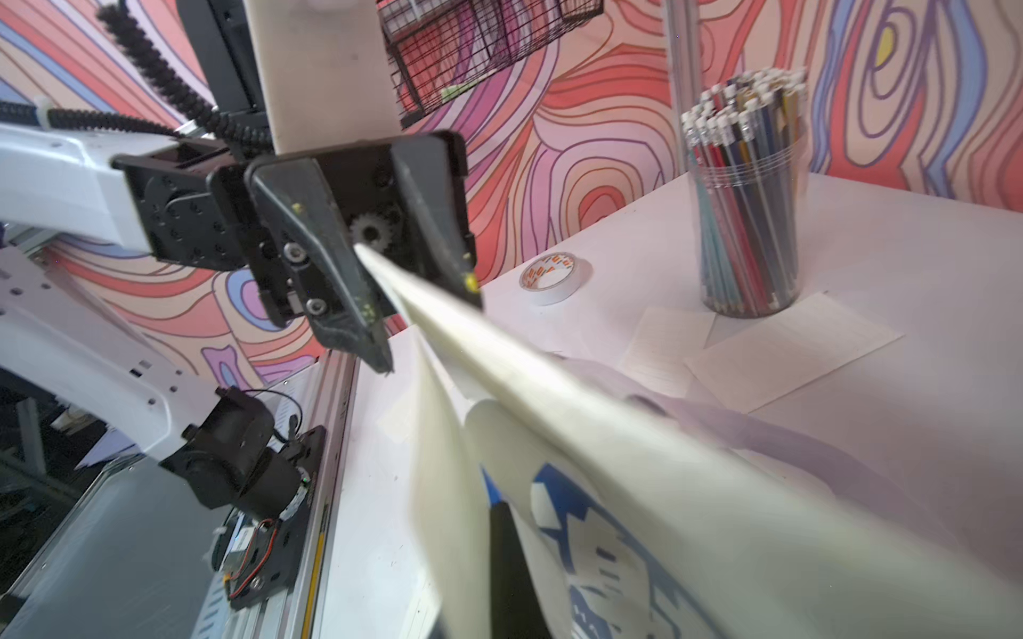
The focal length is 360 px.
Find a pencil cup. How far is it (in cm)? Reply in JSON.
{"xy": [751, 196], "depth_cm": 29.2}
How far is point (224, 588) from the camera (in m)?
0.371
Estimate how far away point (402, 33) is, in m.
0.484
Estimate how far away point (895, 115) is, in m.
0.385
